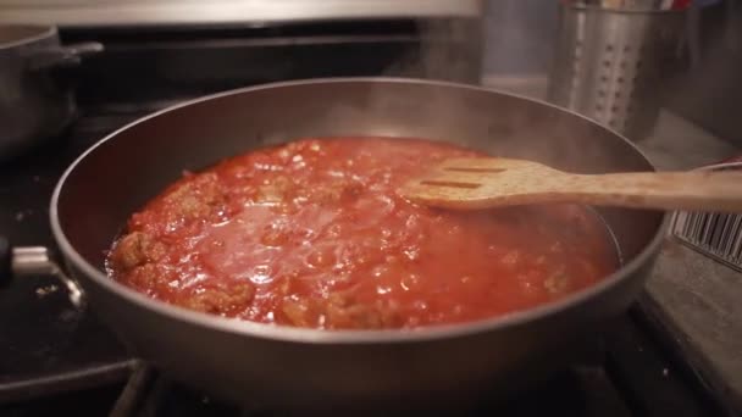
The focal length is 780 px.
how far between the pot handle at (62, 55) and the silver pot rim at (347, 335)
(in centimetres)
Approximately 41.9 cm.

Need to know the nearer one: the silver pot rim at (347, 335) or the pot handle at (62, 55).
The silver pot rim.

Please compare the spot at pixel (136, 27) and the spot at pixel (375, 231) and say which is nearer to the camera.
The spot at pixel (375, 231).

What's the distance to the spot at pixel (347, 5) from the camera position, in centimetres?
Approximately 72.7 cm.

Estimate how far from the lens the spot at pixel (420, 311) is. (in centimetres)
Approximately 44.4 cm.

